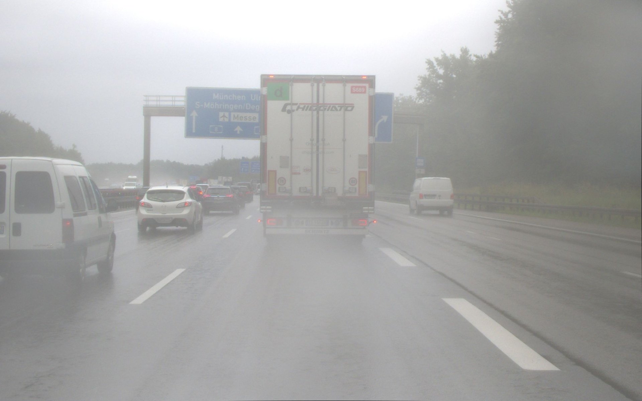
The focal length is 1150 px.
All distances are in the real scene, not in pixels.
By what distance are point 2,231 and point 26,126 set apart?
145cm

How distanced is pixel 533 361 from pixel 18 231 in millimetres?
8113

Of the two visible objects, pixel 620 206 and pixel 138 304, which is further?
pixel 620 206

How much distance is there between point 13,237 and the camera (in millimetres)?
15476

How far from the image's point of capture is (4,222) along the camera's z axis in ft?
50.7

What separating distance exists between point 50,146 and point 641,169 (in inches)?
2691

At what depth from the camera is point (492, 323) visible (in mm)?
12582

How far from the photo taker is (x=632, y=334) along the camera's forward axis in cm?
1159

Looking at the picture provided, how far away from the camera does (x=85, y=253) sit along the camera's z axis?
15.6m

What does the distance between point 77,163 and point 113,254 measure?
1524mm

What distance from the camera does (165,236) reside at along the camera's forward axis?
34.9 metres

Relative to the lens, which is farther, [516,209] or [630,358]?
[516,209]

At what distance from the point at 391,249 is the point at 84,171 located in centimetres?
1060

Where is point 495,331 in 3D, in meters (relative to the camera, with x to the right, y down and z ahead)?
(1.83, 1.39, 11.88)

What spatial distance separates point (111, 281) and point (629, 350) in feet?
24.7

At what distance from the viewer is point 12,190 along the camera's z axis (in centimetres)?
1549

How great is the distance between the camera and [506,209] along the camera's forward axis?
250 ft

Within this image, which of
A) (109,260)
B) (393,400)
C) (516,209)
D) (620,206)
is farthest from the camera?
(516,209)

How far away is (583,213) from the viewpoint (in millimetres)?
59668

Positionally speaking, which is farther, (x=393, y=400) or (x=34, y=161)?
(x=393, y=400)

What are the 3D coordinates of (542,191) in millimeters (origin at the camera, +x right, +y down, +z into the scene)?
(15412, -301, 78787)

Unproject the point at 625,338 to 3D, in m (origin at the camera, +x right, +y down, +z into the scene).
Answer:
(3.08, 1.42, 11.53)

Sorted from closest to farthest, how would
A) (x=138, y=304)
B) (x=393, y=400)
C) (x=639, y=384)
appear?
(x=639, y=384) → (x=138, y=304) → (x=393, y=400)
